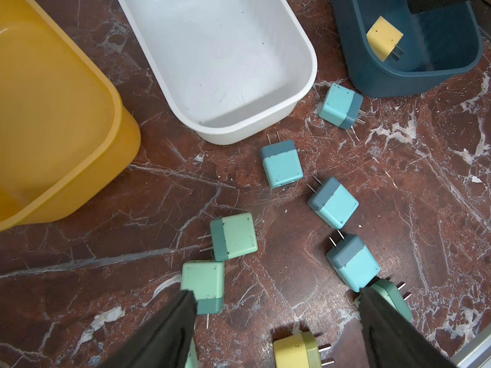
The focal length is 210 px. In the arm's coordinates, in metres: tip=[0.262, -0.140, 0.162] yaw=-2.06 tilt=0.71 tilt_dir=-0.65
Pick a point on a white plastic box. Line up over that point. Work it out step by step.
White plastic box: at (231, 55)
Going straight down, the gripper lands at: (259, 259)
Offset right in the picture ≈ -0.043 m
Offset up in the picture ≈ 0.250 m
Picture right, in the arm's axes = (cos(yaw), sin(yaw)) = (cos(-2.06), sin(-2.06)) = (-0.470, -0.883)
Picture up, in the arm's axes = (-sin(yaw), cos(yaw)) = (0.883, -0.470)
Move = offset right × picture right + offset up × picture up = -0.043 × (-0.470, -0.883) + 0.250 × (0.883, -0.470) = (0.241, -0.080) m
New position = tip + move = (0.262, -0.140) + (0.241, -0.080) = (0.503, -0.220) m
Distance to move = √(0.241² + (-0.080)²) = 0.254 m
Lined up to begin with (within 0.02 m)? 0.254 ≥ 0.02, so no
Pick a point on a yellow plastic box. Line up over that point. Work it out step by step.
Yellow plastic box: at (61, 133)
Going straight down, the gripper lands at: (259, 259)
Offset right in the picture ≈ -0.230 m
Offset up in the picture ≈ 0.134 m
Picture right, in the arm's axes = (cos(yaw), sin(yaw)) = (cos(-2.06), sin(-2.06)) = (-0.470, -0.883)
Picture up, in the arm's axes = (-sin(yaw), cos(yaw)) = (0.883, -0.470)
Move = offset right × picture right + offset up × picture up = -0.230 × (-0.470, -0.883) + 0.134 × (0.883, -0.470) = (0.226, 0.140) m
New position = tip + move = (0.262, -0.140) + (0.226, 0.140) = (0.488, 0.000) m
Distance to move = √(0.226² + 0.140²) = 0.266 m
Lined up to begin with (within 0.02 m)? 0.266 ≥ 0.02, so no
